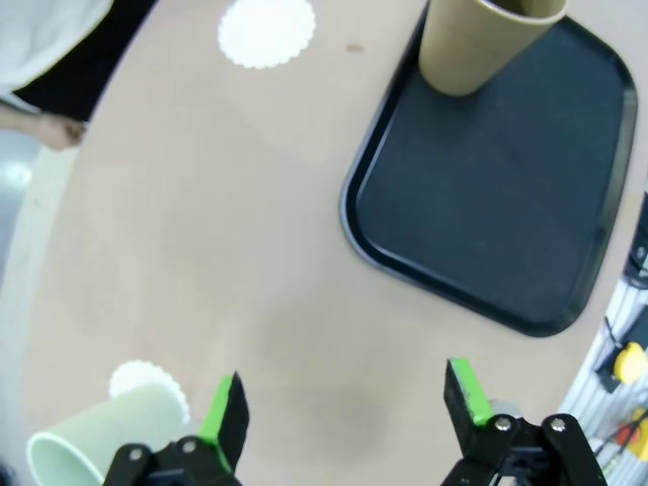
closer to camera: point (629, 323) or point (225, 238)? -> Point (225, 238) is closer.
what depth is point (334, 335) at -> Roughly 32.5 cm from the viewpoint.
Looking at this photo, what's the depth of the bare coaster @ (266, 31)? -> It's 32.0 cm away.
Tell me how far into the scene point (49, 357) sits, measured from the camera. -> It's roughly 34.7 cm from the lens.
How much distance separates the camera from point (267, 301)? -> About 32.7 cm from the camera.
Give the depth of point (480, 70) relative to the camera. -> Maybe 24.0 cm.
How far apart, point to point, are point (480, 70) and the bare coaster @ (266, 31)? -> roughly 20.8 cm
